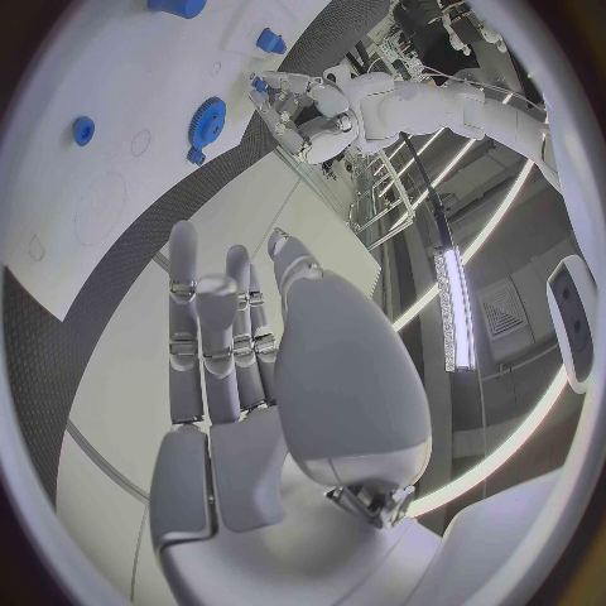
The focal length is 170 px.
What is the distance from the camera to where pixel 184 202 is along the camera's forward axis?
0.873 ft

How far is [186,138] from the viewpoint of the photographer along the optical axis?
0.146 meters

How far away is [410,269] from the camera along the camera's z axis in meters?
1.968

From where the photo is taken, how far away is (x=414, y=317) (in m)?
1.707

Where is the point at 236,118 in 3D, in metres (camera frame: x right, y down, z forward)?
(-0.103, -0.252, 0.213)

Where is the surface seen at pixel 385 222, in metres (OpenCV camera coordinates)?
(1.337, -0.961, 2.252)

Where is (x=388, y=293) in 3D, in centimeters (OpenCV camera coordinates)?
(113.3, -8.7, 193.2)

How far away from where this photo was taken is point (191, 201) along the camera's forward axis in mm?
291

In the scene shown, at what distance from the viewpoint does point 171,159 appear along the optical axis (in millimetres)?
148

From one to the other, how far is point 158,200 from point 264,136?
38.4 centimetres

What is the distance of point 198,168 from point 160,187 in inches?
3.66

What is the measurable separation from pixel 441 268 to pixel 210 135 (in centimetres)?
74.1

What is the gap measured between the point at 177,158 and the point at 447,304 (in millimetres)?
775

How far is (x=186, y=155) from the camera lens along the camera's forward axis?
0.172 meters

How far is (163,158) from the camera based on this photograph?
0.134 m

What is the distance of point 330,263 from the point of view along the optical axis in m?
1.114
